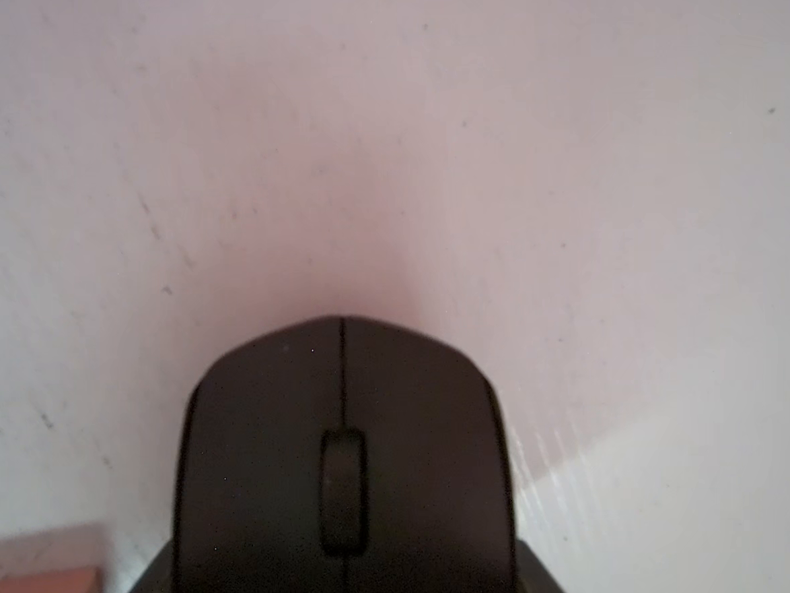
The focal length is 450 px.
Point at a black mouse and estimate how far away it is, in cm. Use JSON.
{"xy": [413, 541], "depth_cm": 7.1}
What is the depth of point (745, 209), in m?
0.11
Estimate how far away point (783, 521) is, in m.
0.13
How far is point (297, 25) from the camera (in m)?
0.09
